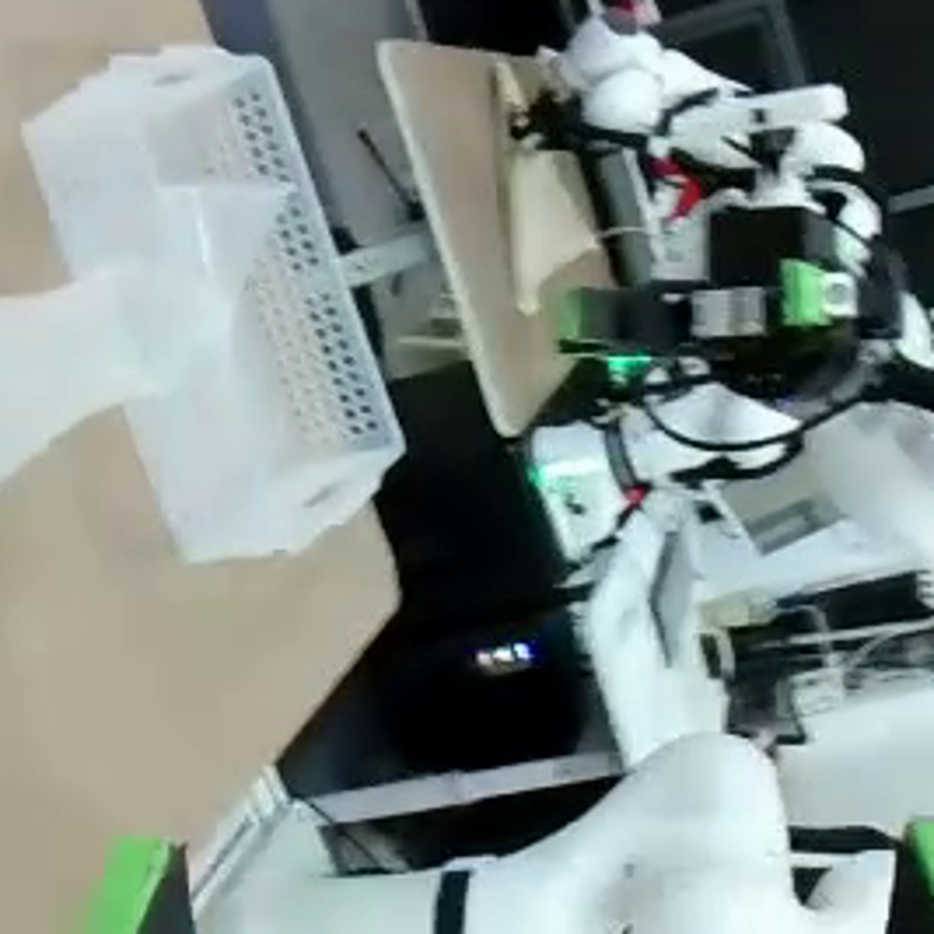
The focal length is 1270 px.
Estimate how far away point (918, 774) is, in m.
4.123
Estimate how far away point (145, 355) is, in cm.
41.9
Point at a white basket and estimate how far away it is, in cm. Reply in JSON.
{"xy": [278, 442], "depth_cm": 83.9}
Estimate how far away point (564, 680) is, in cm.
288.7
